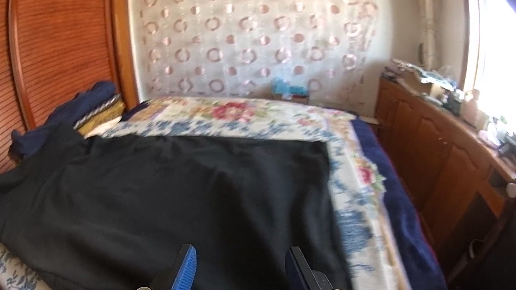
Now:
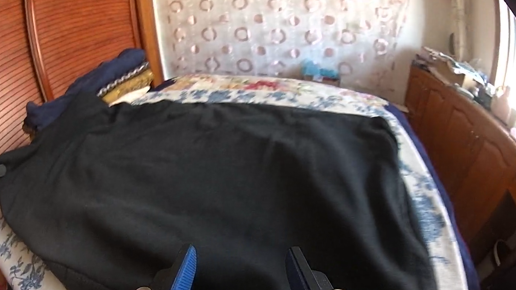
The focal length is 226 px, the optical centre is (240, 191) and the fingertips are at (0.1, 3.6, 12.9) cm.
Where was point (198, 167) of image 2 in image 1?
[156, 196]
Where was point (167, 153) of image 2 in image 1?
[133, 183]
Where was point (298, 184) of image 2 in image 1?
[231, 209]
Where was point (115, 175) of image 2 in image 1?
[91, 203]
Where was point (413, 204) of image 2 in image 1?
[341, 220]
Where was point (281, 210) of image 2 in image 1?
[216, 231]
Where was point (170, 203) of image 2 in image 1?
[134, 226]
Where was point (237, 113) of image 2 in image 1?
[191, 146]
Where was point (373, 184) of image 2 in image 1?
[297, 207]
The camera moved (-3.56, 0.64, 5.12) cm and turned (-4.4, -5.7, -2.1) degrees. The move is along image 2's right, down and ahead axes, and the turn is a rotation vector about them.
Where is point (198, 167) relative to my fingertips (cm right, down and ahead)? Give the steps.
Match in image 1: (156, 196)
Lens distortion: too large to triangulate
Depth by eye ≈ 22.6 cm
Right of the camera = (x - centre x) × depth / focal length = (198 - 240) × 22.6 / 226 = -4.2 cm
Down from the camera = (y - centre y) × depth / focal length = (167 - 191) × 22.6 / 226 = -2.4 cm
Offset = (right, down, depth) - fingertips = (-4.2, -2.4, 22.6) - (0.1, 3.6, 12.9) = (-4.3, -6.0, 9.7) cm
Is that point where the fingertips would close? no
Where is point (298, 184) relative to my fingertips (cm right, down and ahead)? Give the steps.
Match in image 1: (231, 209)
Lens distortion: small
With the camera's turn undone = (231, 209) rotated by (4.4, 5.7, 2.1) degrees = (253, 192)
Disparity in x = 253 - 298 = -45 px
Pixels from centre = 253 - 240 = 13 px
Depth = (focal length × move right - pixels from centre × move ahead) / disparity = (226 × (-3.56) - 13 × 5.12) / (-45) = (-804.56 - 66.56) / (-45) = -871.12 / (-45) = 19.4 cm
Right of the camera = (x - centre x) × depth / focal length = (298 - 240) × 19.4 / 226 = 5.0 cm
Down from the camera = (y - centre y) × depth / focal length = (184 - 191) × 19.4 / 226 = -0.6 cm
Offset = (right, down, depth) - fingertips = (5.0, -0.6, 19.4) - (0.1, 3.6, 12.9) = (4.9, -4.2, 6.5) cm
Is that point where the fingertips would close? no
